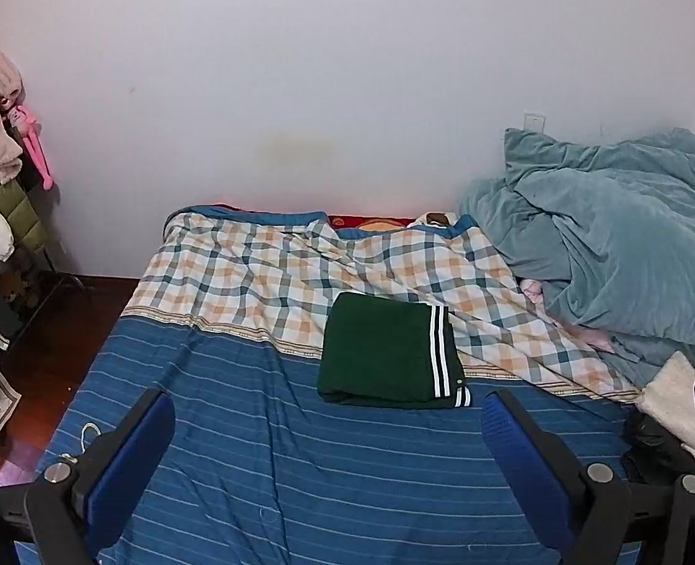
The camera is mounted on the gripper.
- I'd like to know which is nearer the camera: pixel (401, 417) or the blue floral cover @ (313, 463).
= Not visible.
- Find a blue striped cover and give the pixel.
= (323, 493)
